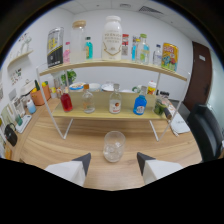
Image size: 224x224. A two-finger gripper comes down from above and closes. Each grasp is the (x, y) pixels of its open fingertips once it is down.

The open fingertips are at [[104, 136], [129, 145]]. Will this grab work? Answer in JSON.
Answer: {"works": true}

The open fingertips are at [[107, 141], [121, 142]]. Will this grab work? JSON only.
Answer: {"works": false, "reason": "too_narrow"}

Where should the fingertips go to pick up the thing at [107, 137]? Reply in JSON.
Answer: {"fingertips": [[101, 142], [128, 145]]}

